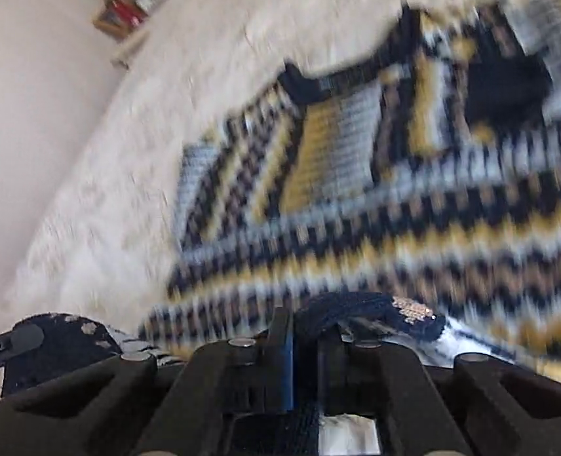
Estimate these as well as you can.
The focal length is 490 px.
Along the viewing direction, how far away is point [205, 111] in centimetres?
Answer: 64.3 cm
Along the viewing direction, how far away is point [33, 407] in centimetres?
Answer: 7.1 cm
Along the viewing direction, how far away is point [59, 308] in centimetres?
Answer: 62.9 cm
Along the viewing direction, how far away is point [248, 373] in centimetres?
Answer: 9.7 cm
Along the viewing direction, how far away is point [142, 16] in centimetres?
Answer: 183.0 cm
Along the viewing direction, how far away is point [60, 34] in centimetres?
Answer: 179.6 cm
